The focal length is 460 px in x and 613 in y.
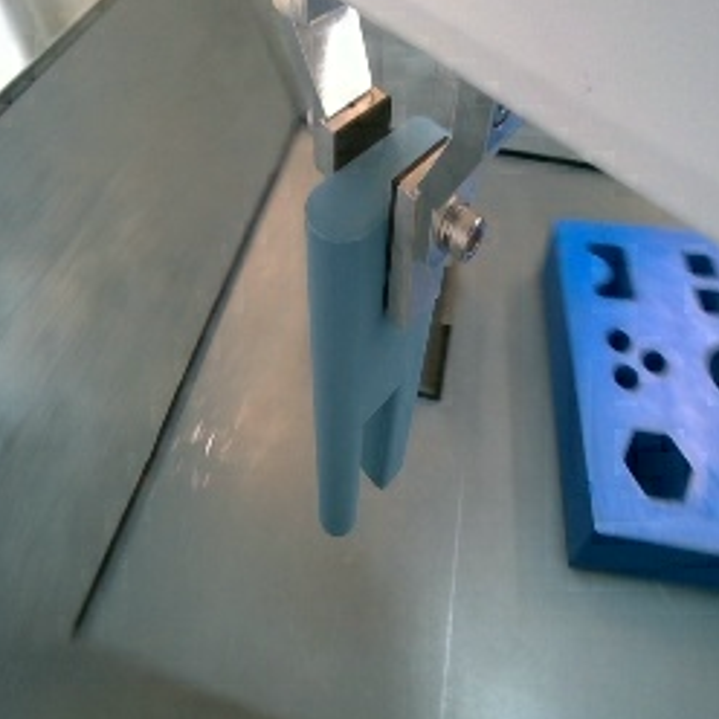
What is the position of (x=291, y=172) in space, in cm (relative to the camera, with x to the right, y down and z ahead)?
(-8.3, -17.0, 55.0)

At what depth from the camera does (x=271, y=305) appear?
0.450 meters

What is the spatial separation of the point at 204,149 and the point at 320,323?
0.409 m

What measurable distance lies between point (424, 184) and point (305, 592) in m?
0.269

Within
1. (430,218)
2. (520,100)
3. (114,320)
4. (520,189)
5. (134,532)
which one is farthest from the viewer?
(520,189)

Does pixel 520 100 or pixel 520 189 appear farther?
pixel 520 189

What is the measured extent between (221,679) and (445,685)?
14.6 centimetres

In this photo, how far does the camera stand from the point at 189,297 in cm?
42.2

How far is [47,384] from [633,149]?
377 millimetres

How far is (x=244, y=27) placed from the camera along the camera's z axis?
0.568 m

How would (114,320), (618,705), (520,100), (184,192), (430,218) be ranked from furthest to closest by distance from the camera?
(184,192), (114,320), (618,705), (430,218), (520,100)

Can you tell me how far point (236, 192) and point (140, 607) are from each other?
0.321 meters

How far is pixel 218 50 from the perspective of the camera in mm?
528

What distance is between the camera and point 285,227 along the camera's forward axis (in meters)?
0.503

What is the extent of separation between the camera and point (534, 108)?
0.071 m

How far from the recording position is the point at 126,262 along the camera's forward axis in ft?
1.278

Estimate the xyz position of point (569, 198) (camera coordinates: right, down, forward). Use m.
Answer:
(0.236, -0.136, 0.512)

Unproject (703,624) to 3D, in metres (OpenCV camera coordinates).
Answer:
(0.229, 0.133, 0.304)

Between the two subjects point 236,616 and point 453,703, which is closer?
point 453,703

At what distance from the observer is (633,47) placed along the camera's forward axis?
0.196 feet

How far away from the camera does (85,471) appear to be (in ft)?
1.083

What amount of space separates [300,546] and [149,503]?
125 millimetres

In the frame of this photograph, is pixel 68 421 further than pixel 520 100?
Yes
